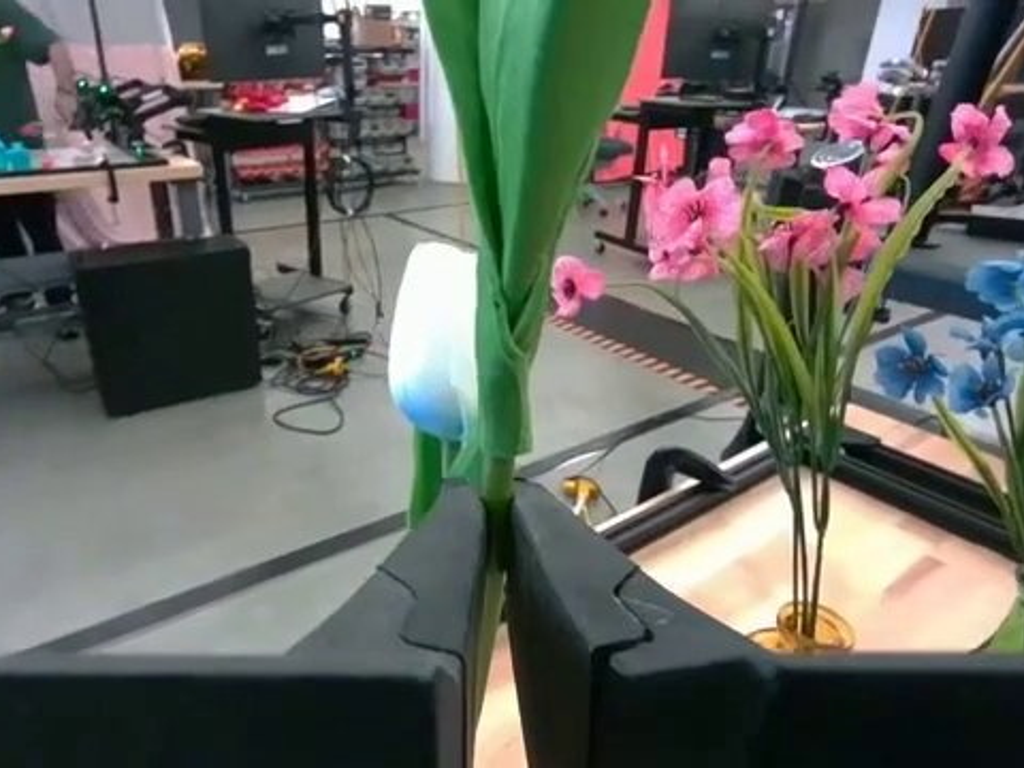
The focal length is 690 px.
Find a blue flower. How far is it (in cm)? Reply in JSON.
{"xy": [914, 372], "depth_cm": 31.0}
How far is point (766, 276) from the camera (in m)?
0.312
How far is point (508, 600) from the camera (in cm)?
9.0
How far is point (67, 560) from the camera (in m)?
1.919
